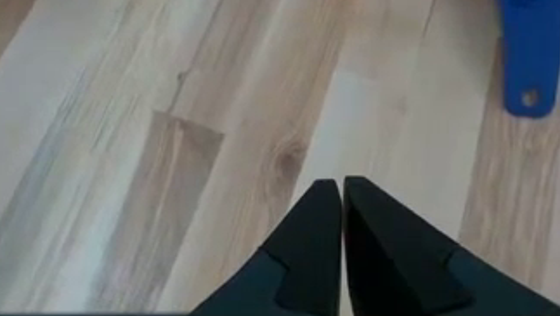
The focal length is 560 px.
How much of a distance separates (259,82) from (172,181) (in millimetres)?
72

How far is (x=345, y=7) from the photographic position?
0.328m

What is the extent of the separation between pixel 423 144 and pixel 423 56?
0.055 m

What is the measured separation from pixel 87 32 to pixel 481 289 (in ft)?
0.958

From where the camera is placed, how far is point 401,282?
2.75 inches

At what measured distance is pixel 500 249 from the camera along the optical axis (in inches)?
11.32

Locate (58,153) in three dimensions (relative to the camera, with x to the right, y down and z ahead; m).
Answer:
(-0.113, -0.003, 0.287)

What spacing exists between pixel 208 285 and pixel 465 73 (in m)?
0.183

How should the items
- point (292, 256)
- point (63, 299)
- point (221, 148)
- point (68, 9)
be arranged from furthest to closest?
point (68, 9)
point (221, 148)
point (63, 299)
point (292, 256)

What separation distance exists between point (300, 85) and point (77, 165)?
124 millimetres

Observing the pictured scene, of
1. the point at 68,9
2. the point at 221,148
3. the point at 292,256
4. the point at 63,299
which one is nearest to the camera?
the point at 292,256

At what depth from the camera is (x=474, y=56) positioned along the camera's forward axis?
323mm

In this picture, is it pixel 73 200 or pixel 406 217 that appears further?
pixel 73 200

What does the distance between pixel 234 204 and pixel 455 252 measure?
217 mm

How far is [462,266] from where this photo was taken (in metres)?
0.070

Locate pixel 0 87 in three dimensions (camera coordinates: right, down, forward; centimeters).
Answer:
(-14.8, -3.7, 29.7)

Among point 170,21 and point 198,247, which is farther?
point 170,21

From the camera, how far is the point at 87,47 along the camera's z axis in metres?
0.308

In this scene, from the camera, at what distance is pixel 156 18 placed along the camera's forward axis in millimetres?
317

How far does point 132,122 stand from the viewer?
296 mm

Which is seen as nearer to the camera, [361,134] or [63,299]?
[63,299]

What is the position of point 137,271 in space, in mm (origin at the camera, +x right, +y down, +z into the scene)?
(-67, 53, 272)

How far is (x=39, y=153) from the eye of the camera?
0.287 metres
